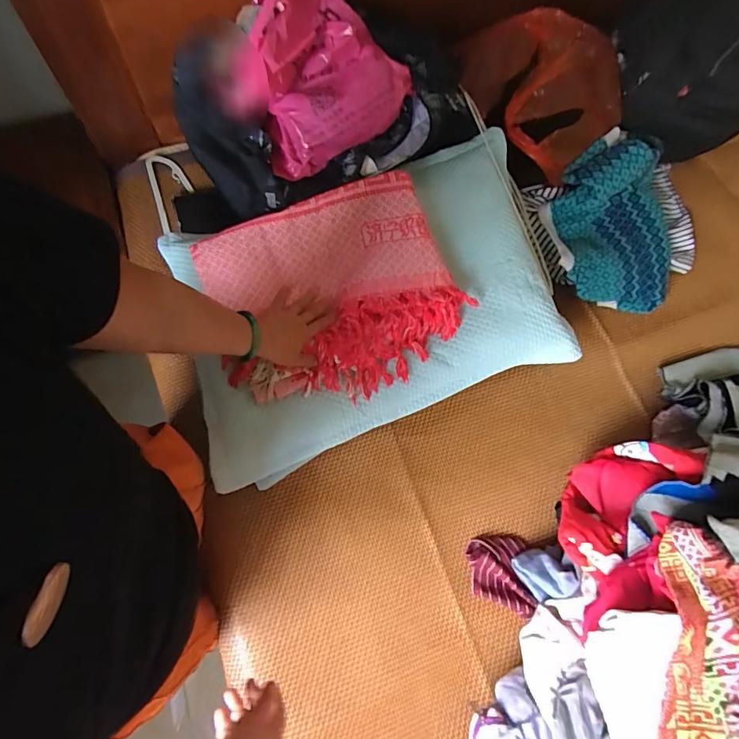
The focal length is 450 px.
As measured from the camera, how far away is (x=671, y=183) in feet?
3.716

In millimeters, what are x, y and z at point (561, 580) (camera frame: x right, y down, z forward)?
(311, 345, 785)

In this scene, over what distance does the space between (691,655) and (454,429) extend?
450mm

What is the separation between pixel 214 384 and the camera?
2.350ft

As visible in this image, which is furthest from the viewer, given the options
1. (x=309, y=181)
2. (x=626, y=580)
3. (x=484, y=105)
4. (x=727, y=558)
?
(x=484, y=105)

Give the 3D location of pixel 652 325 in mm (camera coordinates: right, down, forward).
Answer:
(621, -101, 1039)

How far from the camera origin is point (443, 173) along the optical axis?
2.856ft

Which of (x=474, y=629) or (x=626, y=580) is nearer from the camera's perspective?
(x=626, y=580)

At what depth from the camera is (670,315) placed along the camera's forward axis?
1.047 m

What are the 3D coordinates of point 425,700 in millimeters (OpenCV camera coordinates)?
(90, 560, 805)

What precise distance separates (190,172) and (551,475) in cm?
101.1

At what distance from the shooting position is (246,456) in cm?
72.2

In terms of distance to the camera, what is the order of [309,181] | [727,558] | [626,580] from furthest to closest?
[309,181], [626,580], [727,558]

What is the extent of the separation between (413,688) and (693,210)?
125.0 centimetres

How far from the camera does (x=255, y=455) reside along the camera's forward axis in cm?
72.4

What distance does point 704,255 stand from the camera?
1.127 metres

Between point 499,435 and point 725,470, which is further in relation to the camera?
point 499,435

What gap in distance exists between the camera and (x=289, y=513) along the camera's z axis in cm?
84.4

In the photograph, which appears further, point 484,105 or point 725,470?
point 484,105

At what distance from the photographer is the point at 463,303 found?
781 mm

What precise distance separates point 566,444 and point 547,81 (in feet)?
2.470

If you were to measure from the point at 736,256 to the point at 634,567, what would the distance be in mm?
903

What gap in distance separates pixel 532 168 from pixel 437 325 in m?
0.511
